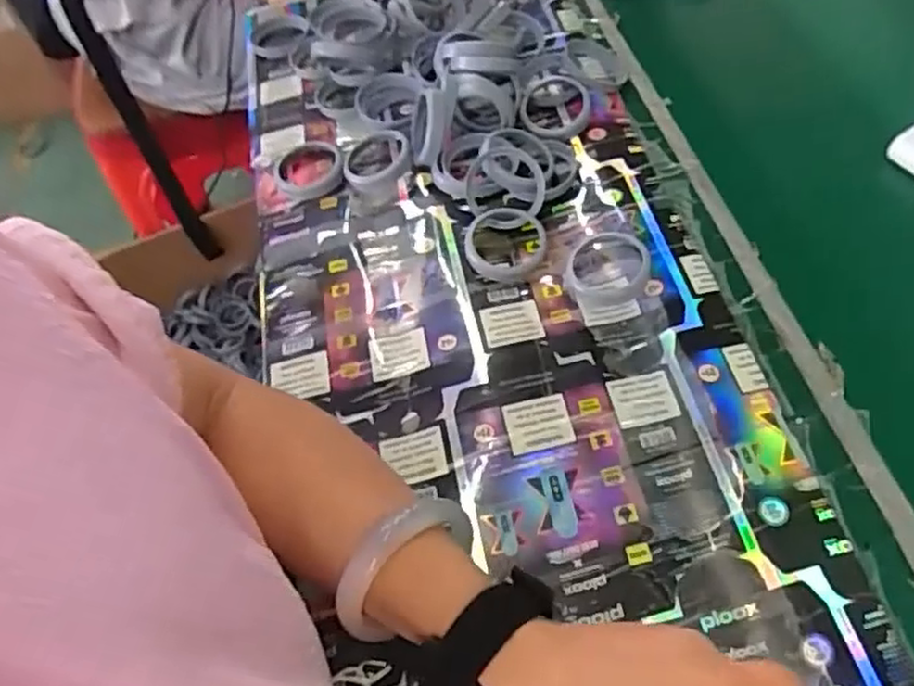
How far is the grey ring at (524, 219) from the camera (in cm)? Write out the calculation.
Opposite edges: (463, 245), (547, 245)
Actual size ≈ 6.1 cm
Size in the image = 547 - 463 = 84 px
Focal length ≈ 720 px
Distance = focal length * actual size / size in the image = 720 * 6.1 / 84 = 52.3 cm
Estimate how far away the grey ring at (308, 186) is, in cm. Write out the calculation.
Opposite edges: (272, 171), (342, 171)
Actual size ≈ 5.8 cm
Size in the image = 342 - 272 = 70 px
Distance = focal length * actual size / size in the image = 720 * 5.8 / 70 = 59.7 cm
